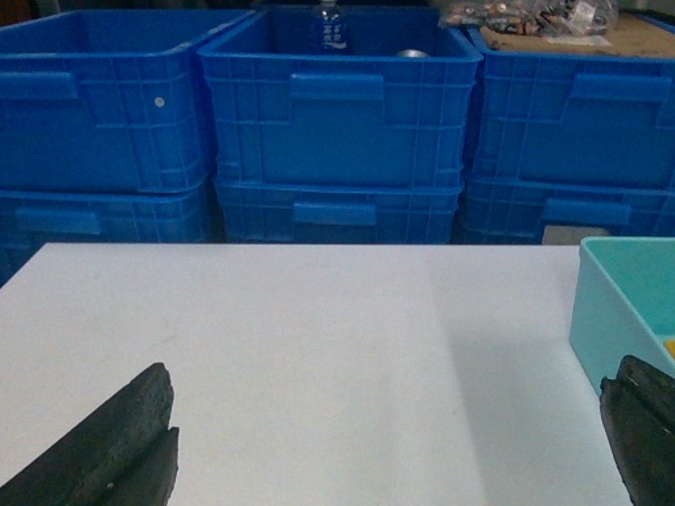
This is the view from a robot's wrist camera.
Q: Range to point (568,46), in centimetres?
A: 72.8 centimetres
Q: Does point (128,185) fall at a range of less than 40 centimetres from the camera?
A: Nope
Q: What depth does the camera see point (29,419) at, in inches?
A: 16.3 inches
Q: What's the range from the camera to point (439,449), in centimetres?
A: 38.4 centimetres
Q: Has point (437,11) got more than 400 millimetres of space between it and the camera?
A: Yep
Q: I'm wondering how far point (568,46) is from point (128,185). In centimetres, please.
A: 60.8 centimetres
